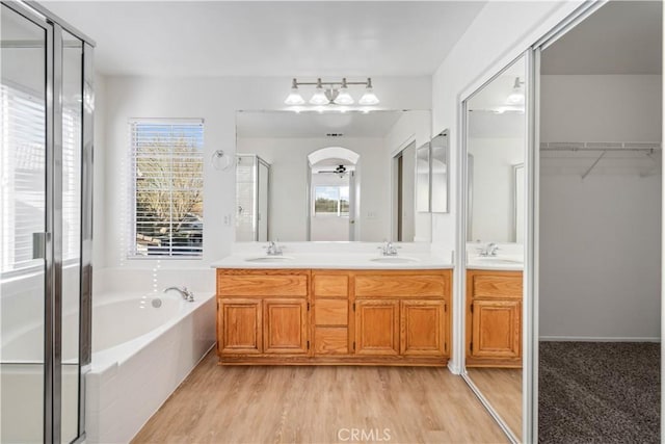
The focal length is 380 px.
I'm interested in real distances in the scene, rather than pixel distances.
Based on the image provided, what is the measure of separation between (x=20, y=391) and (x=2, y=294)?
16.3 inches

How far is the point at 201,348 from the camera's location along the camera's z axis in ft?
10.2

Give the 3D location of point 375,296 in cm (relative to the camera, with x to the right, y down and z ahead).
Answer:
(33, 58, 293)

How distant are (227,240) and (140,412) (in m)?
1.68

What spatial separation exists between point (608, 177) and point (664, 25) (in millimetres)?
1397

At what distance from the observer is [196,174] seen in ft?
11.6

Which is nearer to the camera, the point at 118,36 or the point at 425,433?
the point at 425,433

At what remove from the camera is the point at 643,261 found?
2266mm

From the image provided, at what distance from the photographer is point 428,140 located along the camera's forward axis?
3.46 meters

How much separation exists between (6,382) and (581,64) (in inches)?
129

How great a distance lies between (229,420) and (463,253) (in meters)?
1.93

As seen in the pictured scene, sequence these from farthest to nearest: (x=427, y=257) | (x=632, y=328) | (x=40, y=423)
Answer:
1. (x=427, y=257)
2. (x=632, y=328)
3. (x=40, y=423)

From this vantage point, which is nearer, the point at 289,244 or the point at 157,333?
the point at 157,333

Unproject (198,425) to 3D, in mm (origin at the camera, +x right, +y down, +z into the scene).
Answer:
(-755, 1152, 2150)

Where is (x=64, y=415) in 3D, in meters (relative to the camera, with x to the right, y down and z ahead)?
(-1.21, 0.87, 1.72)

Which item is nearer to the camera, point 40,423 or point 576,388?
point 40,423

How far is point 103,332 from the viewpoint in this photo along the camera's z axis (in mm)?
3158

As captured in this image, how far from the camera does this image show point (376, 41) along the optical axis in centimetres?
274

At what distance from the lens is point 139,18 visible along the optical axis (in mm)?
2441

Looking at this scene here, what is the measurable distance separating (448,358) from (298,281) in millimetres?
1305

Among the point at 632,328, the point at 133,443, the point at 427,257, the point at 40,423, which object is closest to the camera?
the point at 40,423

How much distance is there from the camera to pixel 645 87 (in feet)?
6.80

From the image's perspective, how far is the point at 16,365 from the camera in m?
1.59
